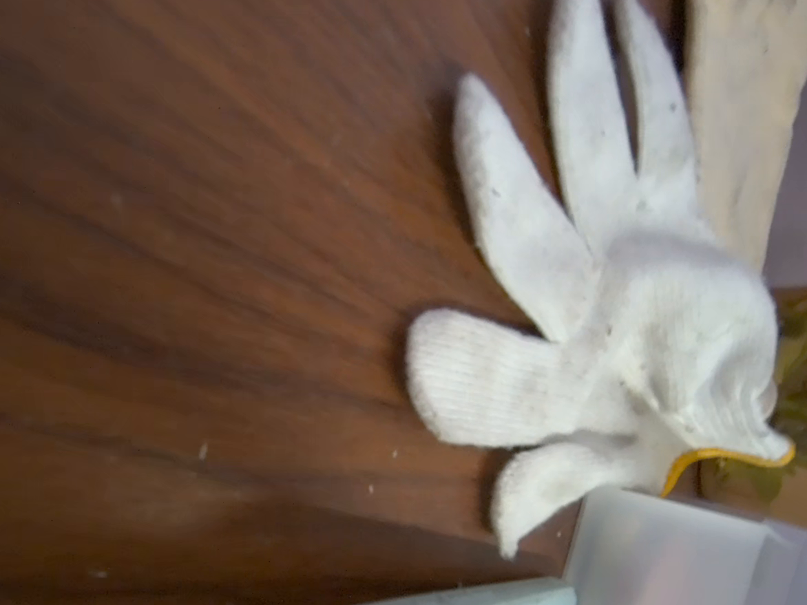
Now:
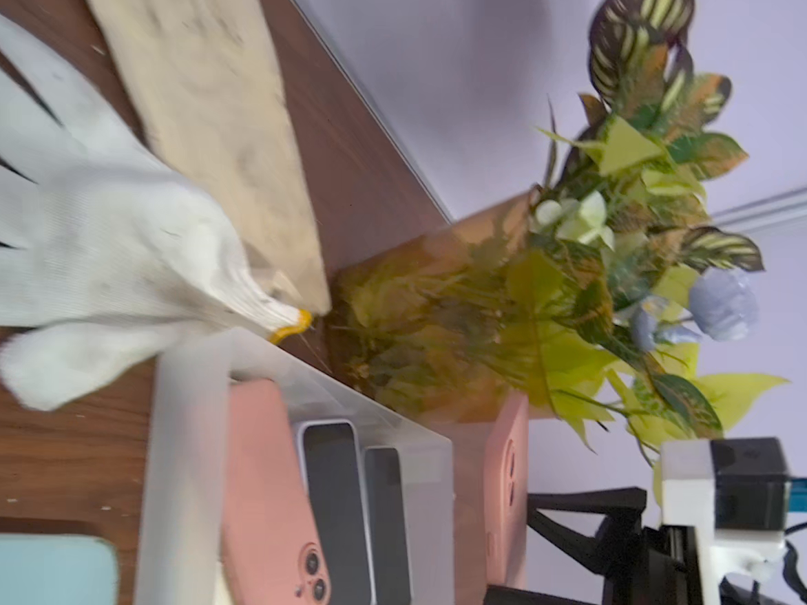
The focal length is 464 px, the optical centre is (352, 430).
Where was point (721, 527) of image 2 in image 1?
out of view
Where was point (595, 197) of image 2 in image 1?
out of view
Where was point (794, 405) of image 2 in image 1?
out of view
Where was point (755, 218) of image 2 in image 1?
out of view
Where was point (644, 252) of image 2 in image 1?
out of view
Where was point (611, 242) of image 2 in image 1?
out of view
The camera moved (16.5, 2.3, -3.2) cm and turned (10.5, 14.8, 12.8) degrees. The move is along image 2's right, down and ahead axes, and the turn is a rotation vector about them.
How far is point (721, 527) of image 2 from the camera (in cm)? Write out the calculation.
Same point in image 1: out of view, so can't triangulate
Estimated depth ≈ 21.3 cm
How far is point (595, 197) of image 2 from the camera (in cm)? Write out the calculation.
Same point in image 1: out of view, so can't triangulate
Estimated depth ≈ 29.6 cm
